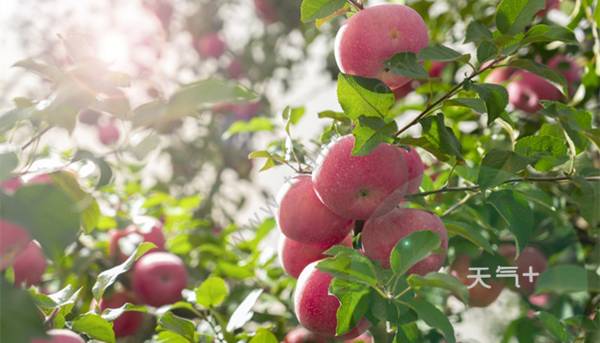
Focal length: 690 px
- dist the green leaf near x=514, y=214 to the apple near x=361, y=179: 13.9 cm.
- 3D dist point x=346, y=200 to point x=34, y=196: 29.4 cm.
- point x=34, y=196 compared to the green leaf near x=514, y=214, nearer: Point x=34, y=196.
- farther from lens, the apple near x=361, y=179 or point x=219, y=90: The apple near x=361, y=179.
